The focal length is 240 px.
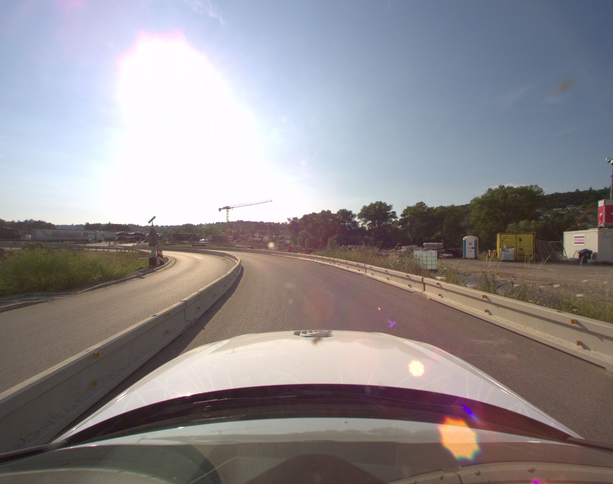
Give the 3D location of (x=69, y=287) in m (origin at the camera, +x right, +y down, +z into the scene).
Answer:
(-9.21, 1.72, 9.32)

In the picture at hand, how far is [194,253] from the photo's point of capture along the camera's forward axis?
36341mm

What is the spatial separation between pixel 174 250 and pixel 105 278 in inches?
1362

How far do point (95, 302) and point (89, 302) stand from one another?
1.32 ft

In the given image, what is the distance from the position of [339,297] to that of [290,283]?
2926 mm

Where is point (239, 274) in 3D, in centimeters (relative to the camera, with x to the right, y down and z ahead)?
(-330, 161, 1180)

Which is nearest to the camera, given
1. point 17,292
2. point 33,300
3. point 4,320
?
point 4,320

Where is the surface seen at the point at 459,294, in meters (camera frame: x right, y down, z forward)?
(3.28, 1.10, 4.98)

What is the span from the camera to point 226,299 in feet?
21.5

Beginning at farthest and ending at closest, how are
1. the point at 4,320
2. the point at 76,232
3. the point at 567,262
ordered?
the point at 76,232, the point at 567,262, the point at 4,320

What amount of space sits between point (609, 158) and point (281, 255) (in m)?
29.4

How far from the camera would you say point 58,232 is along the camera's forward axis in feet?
235

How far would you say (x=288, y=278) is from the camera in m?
10.1

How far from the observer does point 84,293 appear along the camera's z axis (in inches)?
336

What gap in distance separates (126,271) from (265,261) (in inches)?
407

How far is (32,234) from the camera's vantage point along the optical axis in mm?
68370

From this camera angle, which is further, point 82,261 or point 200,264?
point 200,264

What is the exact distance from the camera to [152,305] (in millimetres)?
6295

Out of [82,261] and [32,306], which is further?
[82,261]

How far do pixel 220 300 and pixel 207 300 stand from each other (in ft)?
2.03

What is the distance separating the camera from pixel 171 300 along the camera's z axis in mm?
6821

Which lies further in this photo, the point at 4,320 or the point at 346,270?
the point at 346,270

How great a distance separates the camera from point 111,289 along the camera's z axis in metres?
9.09
